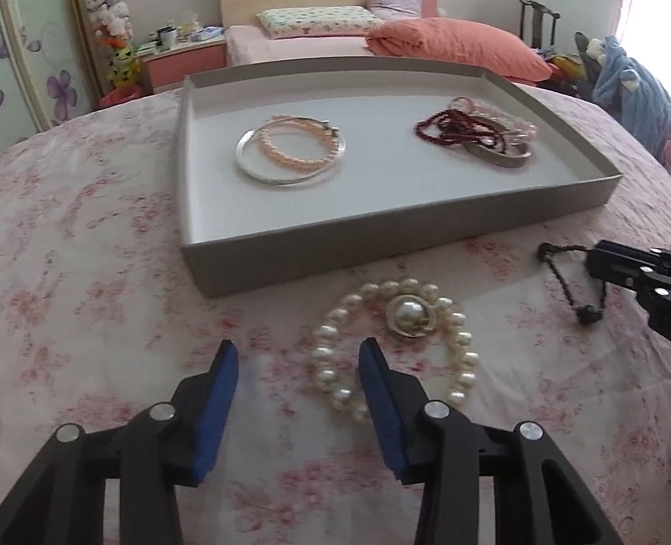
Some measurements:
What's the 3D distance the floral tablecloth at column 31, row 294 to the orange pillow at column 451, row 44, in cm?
132.2 cm
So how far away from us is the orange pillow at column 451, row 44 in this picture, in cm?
94.4 cm
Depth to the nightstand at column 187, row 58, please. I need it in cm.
138.5 cm
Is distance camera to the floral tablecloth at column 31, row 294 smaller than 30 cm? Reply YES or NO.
YES
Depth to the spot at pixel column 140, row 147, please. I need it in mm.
214 mm
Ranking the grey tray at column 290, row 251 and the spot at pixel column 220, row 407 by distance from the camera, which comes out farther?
The grey tray at column 290, row 251
